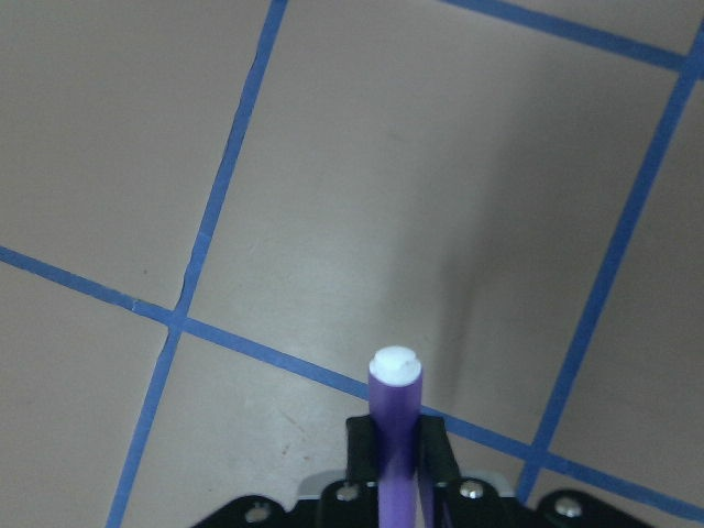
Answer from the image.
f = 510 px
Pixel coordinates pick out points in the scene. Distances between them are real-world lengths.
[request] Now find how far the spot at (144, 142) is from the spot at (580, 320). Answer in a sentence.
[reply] My estimate is 29.1 cm.
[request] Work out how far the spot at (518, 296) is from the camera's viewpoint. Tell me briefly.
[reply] Somewhere near 30.5 cm.
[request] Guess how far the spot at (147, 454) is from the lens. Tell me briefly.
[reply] 33.8 cm from the camera.
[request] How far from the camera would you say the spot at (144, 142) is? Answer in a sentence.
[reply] That's 32.6 cm.
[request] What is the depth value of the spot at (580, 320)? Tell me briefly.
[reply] Roughly 30.2 cm.
